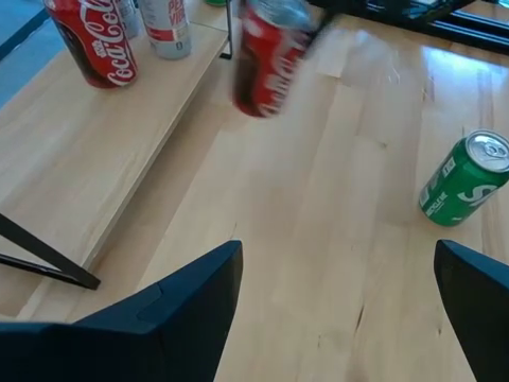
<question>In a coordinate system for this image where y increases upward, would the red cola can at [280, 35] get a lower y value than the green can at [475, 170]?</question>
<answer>No</answer>
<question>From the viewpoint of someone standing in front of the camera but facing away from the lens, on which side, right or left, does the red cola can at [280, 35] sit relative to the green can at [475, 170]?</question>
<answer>Left</answer>
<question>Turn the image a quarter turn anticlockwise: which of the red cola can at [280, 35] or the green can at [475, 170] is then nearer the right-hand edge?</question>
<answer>The green can</answer>
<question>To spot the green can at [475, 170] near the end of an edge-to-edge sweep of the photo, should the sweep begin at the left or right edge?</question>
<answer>Left</answer>
